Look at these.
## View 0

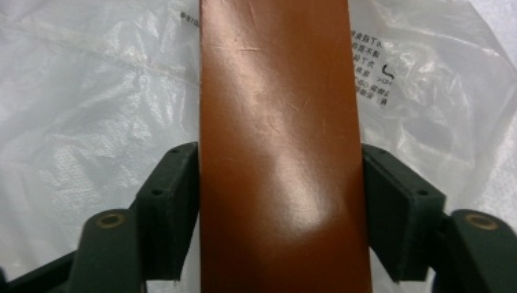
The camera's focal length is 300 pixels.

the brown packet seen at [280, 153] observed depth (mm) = 89
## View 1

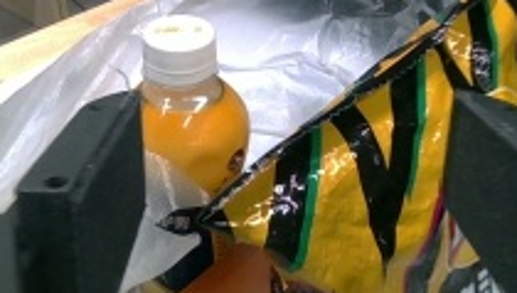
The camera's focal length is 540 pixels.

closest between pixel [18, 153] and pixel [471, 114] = pixel [471, 114]
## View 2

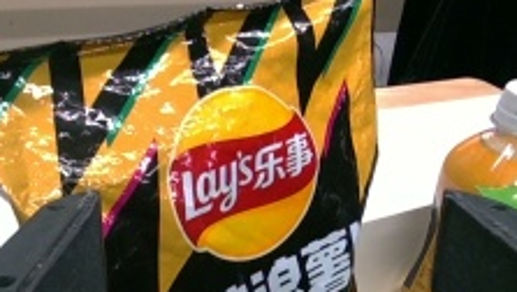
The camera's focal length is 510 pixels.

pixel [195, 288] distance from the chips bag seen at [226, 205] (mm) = 28
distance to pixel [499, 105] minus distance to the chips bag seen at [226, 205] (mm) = 91
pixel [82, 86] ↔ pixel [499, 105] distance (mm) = 196
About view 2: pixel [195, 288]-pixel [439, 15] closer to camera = pixel [195, 288]
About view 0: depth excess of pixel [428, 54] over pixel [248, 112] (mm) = 64
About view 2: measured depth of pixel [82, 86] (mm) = 143
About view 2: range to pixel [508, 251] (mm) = 82
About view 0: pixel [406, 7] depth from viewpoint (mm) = 154
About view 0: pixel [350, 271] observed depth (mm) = 86
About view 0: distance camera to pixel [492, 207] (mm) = 149
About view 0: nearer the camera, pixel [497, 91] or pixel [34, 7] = pixel [34, 7]
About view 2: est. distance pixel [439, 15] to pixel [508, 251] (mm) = 1588
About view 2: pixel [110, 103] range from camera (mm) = 145
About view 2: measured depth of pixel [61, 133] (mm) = 137
